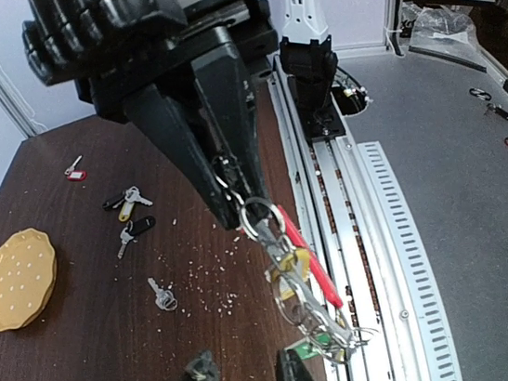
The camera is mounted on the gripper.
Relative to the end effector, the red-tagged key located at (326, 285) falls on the right.
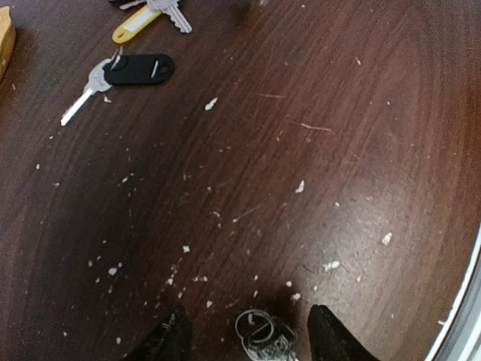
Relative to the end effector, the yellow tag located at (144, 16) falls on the left.
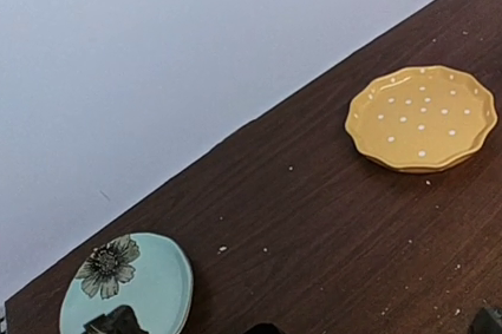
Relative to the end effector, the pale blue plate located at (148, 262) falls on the left.
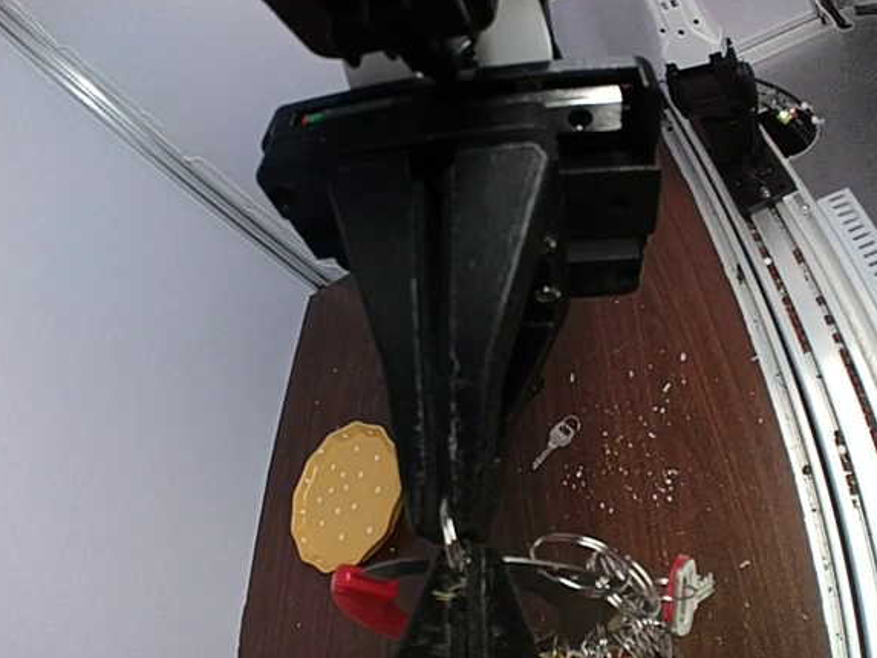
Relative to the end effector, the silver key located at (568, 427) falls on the right.
